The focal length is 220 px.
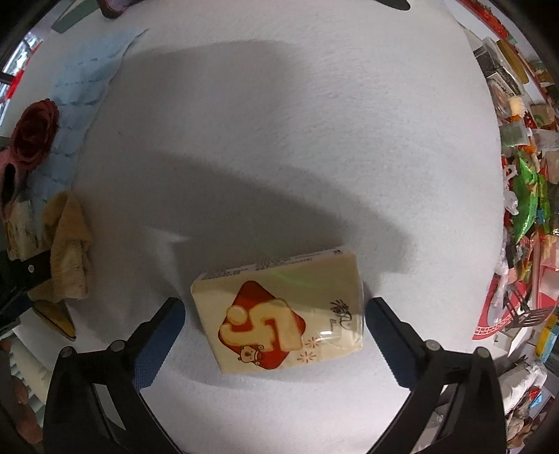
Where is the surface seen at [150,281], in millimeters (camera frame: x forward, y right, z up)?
(103, -68, -24)

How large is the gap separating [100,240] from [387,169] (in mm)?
168

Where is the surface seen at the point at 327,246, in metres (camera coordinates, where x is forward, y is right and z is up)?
(0.100, 0.026, -0.004)

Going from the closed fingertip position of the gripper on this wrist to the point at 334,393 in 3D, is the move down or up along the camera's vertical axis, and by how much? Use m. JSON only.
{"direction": "down", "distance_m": 0.069}

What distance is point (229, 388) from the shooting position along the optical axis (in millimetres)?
114

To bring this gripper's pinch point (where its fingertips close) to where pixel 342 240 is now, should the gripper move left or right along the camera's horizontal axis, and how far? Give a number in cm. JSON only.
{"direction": "right", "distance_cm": 3.2}

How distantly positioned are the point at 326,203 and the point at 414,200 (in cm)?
5.1

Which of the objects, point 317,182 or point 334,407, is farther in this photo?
point 334,407

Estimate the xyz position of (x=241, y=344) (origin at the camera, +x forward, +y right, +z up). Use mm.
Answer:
(84, -14, -46)

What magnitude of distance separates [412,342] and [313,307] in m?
0.04

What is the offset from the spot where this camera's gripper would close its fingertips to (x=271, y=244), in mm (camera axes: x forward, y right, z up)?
(-29, -2, 34)

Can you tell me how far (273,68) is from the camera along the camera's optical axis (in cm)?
8.7

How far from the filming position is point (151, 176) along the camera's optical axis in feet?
0.31

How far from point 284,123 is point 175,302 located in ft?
0.34

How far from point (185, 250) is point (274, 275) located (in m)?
0.05

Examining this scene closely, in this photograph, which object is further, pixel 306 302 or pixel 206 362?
pixel 206 362

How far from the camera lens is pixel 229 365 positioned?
87 millimetres

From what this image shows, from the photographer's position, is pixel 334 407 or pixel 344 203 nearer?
pixel 344 203

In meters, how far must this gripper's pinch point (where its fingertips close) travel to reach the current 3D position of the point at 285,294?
0.05

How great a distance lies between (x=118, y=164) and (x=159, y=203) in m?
0.04

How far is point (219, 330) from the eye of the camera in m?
0.09

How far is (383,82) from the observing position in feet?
0.28

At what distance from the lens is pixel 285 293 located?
0.08 meters

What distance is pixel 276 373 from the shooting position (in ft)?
0.36

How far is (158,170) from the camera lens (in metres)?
0.10
